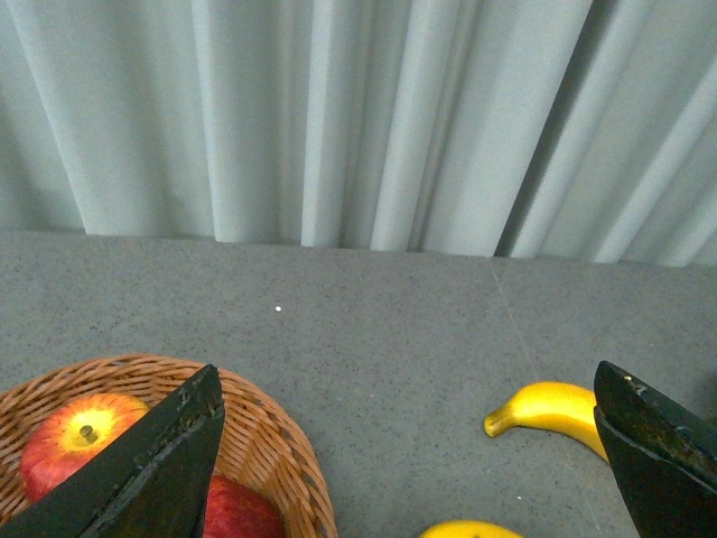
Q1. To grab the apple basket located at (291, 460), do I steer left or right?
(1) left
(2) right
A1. (1)

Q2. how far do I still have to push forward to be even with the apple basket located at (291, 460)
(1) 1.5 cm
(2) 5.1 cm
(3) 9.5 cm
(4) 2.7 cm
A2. (3)

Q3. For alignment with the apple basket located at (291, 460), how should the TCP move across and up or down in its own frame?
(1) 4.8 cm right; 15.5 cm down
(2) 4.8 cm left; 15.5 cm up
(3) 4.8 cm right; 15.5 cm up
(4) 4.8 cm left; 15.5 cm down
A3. (4)

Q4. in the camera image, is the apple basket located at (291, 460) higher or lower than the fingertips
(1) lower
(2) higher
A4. (1)

